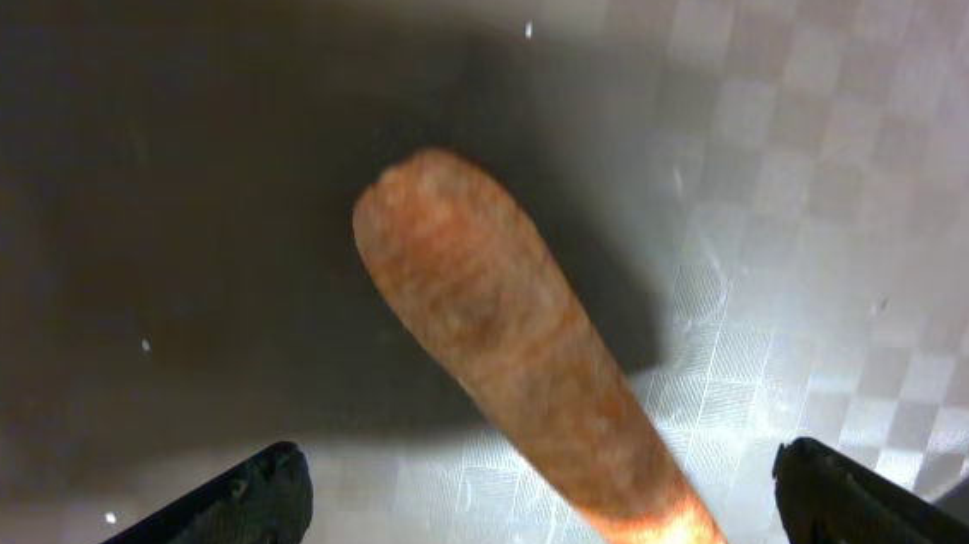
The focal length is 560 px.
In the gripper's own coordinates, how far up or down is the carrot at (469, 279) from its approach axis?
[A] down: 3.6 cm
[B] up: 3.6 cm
B

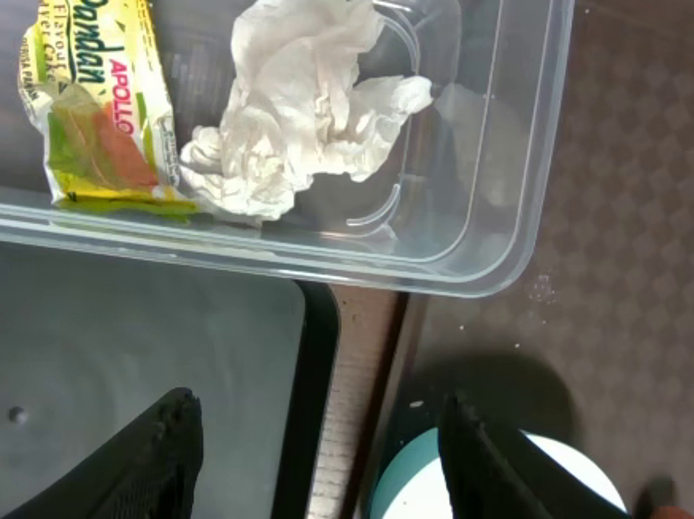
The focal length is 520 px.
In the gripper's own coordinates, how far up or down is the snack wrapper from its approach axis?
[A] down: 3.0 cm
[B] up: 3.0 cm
B

